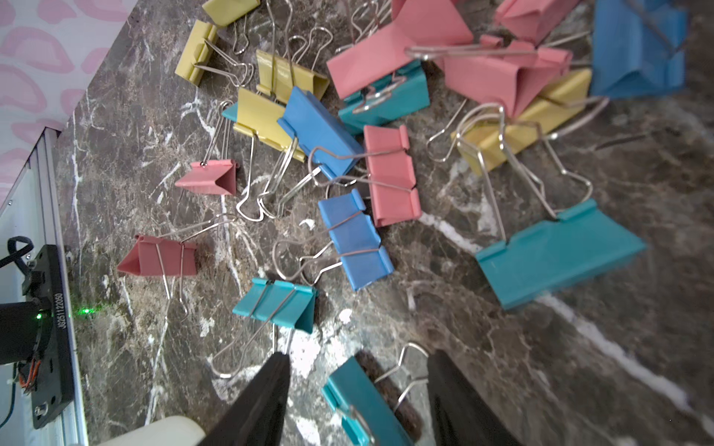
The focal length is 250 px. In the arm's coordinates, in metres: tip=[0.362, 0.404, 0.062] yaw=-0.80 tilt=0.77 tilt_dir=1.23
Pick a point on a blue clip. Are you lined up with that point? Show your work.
Blue clip: at (636, 64)
Going straight down, the gripper lands at: (390, 340)
Error right in the picture: about 0.107 m
Error up in the picture: about 0.106 m
Picture right, in the arm's axes = (cos(yaw), sin(yaw)) = (cos(-0.80), sin(-0.80)) = (0.697, -0.717)
Picture up, in the arm's axes = (-sin(yaw), cos(yaw)) = (0.717, 0.697)
Move = error right * picture right + error up * picture up = 0.107 * (0.697, -0.717) + 0.106 * (0.717, 0.697) = (0.151, -0.003) m
New position = tip + move = (0.362, 0.404) + (0.151, -0.003) = (0.513, 0.401) m
Distance to move = sqrt(0.151^2 + (-0.003)^2) = 0.151 m
Lined up (within 0.02 m)? 0.151 >= 0.02, so no
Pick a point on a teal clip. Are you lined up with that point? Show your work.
Teal clip: at (286, 299)
Going straight down, the gripper lands at: (390, 340)
Error right in the picture: about -0.062 m
Error up in the picture: about 0.020 m
Picture right, in the arm's axes = (cos(yaw), sin(yaw)) = (cos(-0.80), sin(-0.80)) = (0.697, -0.717)
Picture up, in the arm's axes = (-sin(yaw), cos(yaw)) = (0.717, 0.697)
Move = error right * picture right + error up * picture up = -0.062 * (0.697, -0.717) + 0.020 * (0.717, 0.697) = (-0.029, 0.058) m
New position = tip + move = (0.362, 0.404) + (-0.029, 0.058) = (0.333, 0.462) m
Distance to move = sqrt((-0.029)^2 + 0.058^2) = 0.065 m
Lined up (within 0.02 m)? 0.065 >= 0.02, so no
